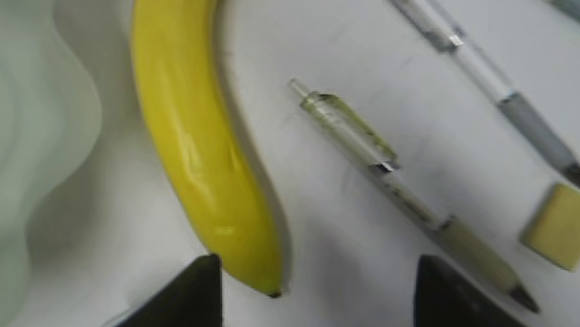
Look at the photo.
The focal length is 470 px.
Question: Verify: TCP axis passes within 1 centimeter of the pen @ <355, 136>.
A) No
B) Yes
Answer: A)

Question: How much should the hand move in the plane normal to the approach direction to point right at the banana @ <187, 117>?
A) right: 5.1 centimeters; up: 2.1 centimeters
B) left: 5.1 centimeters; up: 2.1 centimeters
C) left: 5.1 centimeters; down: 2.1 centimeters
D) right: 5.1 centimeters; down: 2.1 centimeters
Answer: B)

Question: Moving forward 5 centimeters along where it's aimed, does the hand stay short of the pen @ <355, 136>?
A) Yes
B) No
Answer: A)

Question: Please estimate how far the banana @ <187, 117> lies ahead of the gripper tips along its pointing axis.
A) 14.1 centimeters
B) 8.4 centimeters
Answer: B)

